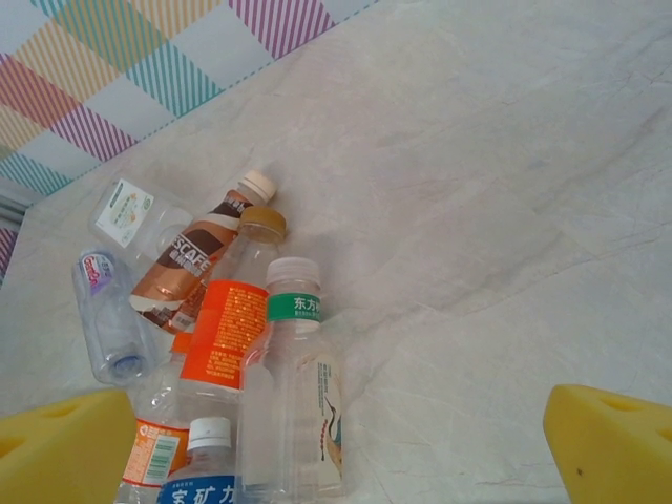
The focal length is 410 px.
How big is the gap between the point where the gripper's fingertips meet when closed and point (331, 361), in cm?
19.3

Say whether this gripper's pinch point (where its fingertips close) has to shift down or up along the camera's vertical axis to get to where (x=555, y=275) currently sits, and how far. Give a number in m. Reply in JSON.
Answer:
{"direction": "up", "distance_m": 0.022}

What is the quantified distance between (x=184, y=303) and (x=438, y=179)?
0.770ft

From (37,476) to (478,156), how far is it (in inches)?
11.97

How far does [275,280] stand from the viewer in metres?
0.30

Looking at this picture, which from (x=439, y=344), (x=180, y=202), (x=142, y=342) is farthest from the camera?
(x=180, y=202)

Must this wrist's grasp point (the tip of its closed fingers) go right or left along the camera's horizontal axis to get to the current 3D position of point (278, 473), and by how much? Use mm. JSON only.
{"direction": "left", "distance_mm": 33}

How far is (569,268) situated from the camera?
9.67 inches

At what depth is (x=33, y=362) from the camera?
1.751ft

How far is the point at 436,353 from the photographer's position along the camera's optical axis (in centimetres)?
26.9

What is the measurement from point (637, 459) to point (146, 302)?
34.8 cm

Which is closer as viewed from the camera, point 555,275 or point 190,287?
point 555,275

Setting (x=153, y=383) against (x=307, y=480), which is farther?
(x=153, y=383)

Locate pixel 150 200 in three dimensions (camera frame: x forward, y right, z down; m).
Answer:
(0.420, -0.185, -0.055)

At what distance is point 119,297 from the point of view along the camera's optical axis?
1.363 feet

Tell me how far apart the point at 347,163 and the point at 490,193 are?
0.437ft

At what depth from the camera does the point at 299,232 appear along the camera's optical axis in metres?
0.37

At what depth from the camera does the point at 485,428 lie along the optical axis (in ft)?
0.78

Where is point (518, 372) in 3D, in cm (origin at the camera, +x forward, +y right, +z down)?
(24.0, 11.0, 7.0)

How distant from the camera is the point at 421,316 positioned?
28.3 centimetres

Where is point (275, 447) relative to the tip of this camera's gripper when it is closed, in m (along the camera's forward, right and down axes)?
(0.157, -0.035, 0.083)

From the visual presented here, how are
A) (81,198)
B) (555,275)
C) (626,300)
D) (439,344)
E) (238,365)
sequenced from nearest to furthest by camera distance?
(626,300), (555,275), (439,344), (238,365), (81,198)

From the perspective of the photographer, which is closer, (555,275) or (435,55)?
(555,275)

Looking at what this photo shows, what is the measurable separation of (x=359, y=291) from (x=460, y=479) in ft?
0.46

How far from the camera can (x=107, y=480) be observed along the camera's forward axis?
0.277 feet

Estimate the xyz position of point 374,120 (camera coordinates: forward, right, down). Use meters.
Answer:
(0.371, 0.039, -0.120)

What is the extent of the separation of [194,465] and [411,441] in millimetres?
149
